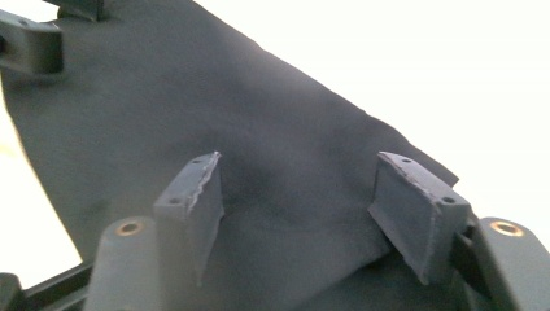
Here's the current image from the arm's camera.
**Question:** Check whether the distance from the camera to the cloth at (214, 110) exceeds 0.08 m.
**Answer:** yes

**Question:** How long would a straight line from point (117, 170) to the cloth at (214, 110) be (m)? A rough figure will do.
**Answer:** Roughly 0.05 m.

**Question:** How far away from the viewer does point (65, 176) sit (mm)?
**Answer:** Roughly 115 mm.

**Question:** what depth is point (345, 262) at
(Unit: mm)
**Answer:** 92 mm from the camera.

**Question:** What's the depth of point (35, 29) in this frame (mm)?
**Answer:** Its depth is about 114 mm.

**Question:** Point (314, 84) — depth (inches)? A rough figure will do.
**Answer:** The depth is 6 in.

